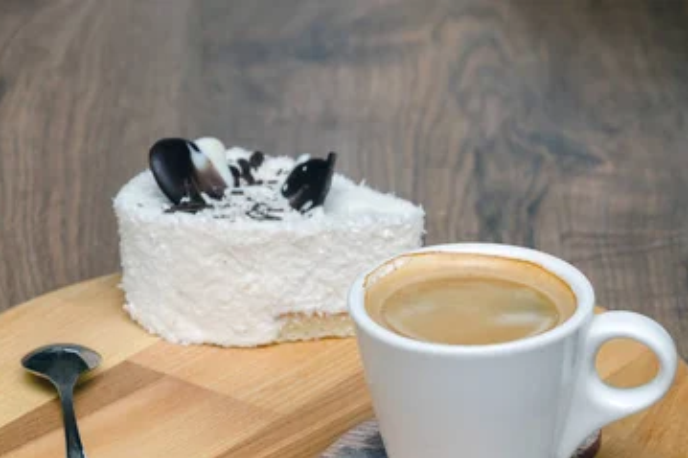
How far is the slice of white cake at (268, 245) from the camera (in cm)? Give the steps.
Edges: (112, 206), (425, 231)
True size ≈ 11.5 cm
Size in pixels = √((425 - 112)² + (231 - 206)²) = 314 px
Focal length ≈ 2570 px
Depth = focal length × true size / size in pixels = 2570 × 11.5 / 314 = 94.1 cm
